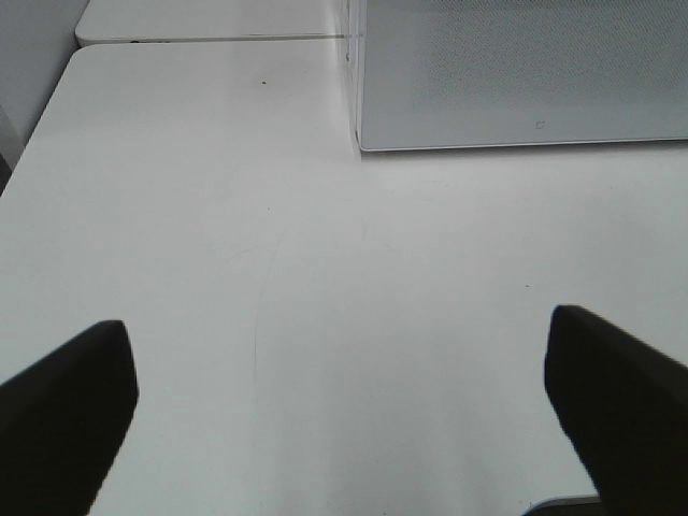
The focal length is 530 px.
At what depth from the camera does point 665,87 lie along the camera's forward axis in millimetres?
485

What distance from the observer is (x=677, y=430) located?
8.0 centimetres

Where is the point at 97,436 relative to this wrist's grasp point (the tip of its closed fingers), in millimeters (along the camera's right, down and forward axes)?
(-48, 8, -16)

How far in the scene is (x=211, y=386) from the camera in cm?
37.2

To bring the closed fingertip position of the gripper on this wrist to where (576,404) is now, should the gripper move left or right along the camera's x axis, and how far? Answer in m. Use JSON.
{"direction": "right", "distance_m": 0.048}

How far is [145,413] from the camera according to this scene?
359mm

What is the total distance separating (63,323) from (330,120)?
1.065ft

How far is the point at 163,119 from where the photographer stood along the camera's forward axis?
1.929 feet

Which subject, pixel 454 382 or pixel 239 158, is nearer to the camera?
pixel 454 382

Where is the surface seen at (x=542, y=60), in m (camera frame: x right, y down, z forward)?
(0.171, -0.149, 0.457)

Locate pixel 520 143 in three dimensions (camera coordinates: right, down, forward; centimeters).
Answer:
(17.5, -8.9, 52.2)

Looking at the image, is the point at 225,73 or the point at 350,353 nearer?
the point at 350,353

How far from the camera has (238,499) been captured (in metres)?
0.321

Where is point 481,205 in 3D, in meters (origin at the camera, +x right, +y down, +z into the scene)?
(0.127, -0.026, 0.483)

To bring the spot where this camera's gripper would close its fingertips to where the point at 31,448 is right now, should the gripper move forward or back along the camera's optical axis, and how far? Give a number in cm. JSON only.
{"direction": "back", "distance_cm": 3.7}

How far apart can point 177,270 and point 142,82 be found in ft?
1.009

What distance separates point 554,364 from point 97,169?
1.694 feet

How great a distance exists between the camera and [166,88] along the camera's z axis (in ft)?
2.065

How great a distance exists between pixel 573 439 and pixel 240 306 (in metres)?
0.329

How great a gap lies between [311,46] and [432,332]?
442mm

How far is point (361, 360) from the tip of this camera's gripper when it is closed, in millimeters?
268

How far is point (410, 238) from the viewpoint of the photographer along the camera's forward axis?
46.1 centimetres

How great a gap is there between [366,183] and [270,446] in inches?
10.20

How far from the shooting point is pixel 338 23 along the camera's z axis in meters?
0.727

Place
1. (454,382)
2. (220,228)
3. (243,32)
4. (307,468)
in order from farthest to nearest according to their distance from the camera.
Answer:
1. (243,32)
2. (220,228)
3. (454,382)
4. (307,468)

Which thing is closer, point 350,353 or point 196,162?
point 350,353

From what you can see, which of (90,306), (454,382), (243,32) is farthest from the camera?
(243,32)
